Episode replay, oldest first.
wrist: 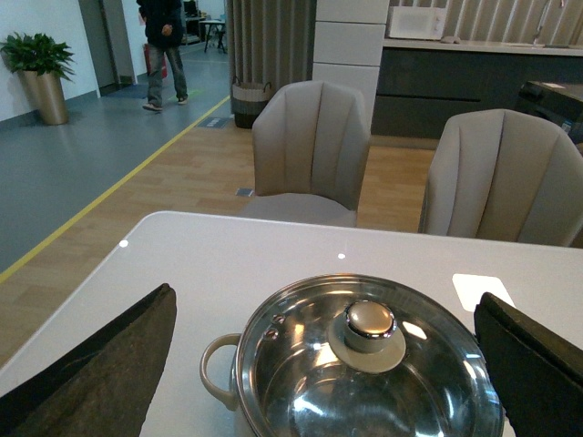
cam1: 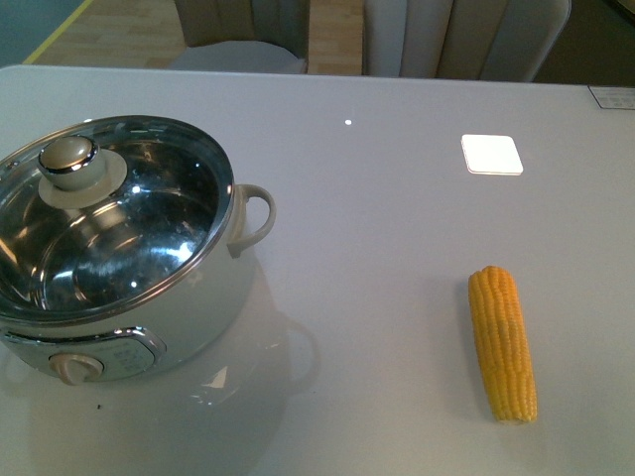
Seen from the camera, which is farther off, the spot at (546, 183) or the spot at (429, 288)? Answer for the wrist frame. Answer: spot at (546, 183)
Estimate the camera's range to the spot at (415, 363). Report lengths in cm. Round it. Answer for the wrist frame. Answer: 38
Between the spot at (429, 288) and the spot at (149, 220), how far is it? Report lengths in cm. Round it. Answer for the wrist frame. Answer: 60
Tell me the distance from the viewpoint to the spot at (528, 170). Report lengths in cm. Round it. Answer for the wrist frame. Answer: 109
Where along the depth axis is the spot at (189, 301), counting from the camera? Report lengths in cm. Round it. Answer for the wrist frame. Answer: 60
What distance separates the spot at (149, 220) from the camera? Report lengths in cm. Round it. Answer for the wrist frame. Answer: 82
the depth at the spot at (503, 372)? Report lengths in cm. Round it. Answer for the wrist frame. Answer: 9
